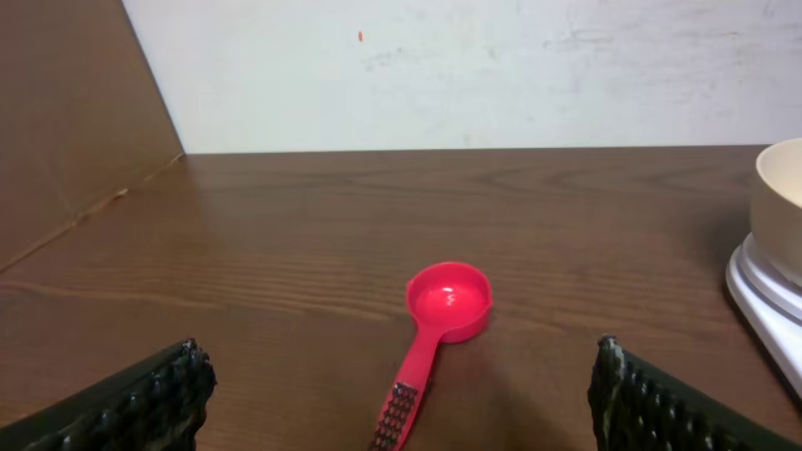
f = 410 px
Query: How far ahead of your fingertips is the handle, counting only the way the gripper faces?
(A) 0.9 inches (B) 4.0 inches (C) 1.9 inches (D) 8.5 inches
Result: (B) 4.0 inches
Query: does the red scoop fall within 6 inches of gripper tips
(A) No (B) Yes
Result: (A) No
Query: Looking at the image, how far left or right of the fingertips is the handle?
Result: Left: 0.1 inches.
